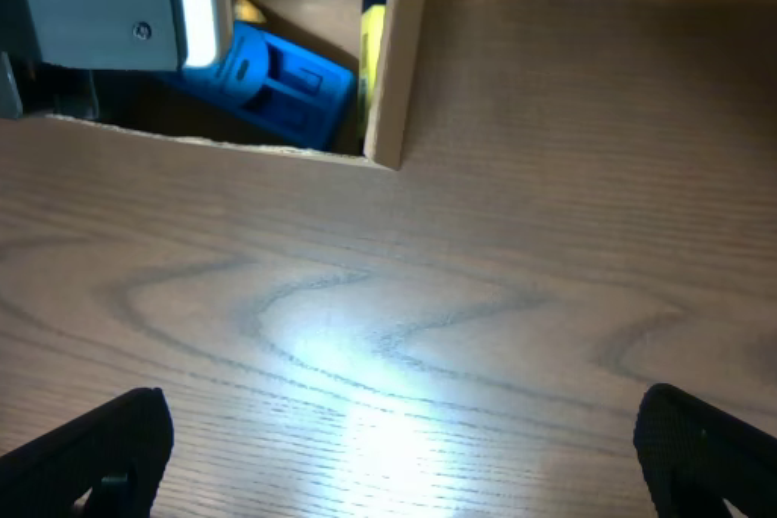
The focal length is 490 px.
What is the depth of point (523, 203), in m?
0.305
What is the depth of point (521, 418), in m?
0.319
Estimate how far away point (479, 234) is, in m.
0.310
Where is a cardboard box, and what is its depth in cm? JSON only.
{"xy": [315, 20], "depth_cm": 30.6}
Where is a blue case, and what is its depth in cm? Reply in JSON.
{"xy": [285, 88], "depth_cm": 28.8}
